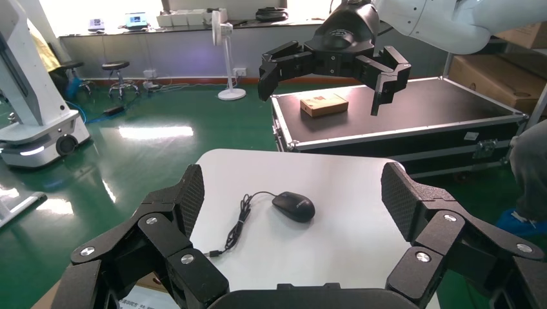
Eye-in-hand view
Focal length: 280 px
Checking the mouse at (295, 206) against the black flight case at (413, 118), the one with less depth is the mouse.
Pixel (151, 181) sits 7 feet from the camera.
From pixel (55, 206) to the black flight case at (413, 118) it is 8 feet.
Of pixel (196, 132) and pixel (53, 181), the one farther from the camera is pixel (196, 132).
The distance from the camera to pixel (92, 23) is 12 feet.
A string stretched from pixel (53, 181) to the mouse at (295, 206) would measure 8 feet.
Seen from the camera, pixel (55, 206) lies at a depth of 6 feet.
